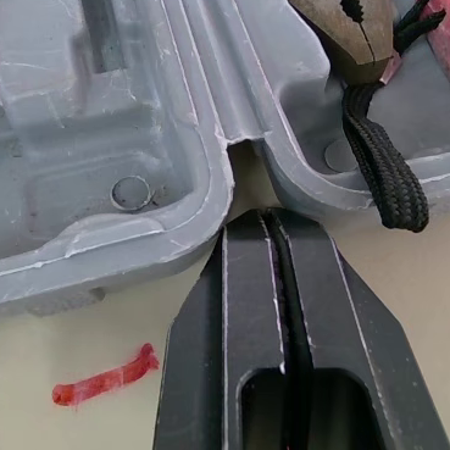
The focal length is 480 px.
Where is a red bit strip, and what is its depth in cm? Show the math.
Position in the image: (70, 394)
Opposite edges: (55, 402), (155, 355)
Apparent size = √((155 - 55)² + (402 - 355)²) = 110 px
Real size ≈ 2.2 cm
Depth = focal length × real size / apparent size = 480 × 2.2 / 110 = 9.6 cm
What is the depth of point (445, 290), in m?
0.108
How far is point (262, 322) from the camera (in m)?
0.063
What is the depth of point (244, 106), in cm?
9.6
